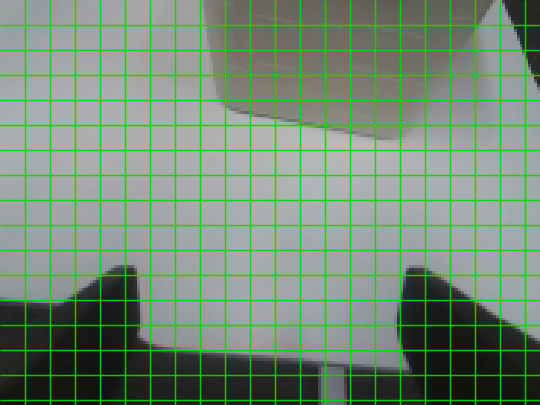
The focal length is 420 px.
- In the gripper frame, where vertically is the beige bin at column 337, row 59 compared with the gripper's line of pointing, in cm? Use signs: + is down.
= -5.0
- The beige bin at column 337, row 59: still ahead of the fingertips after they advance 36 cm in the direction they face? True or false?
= False.
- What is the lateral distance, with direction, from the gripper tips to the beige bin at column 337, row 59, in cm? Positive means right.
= +5.3
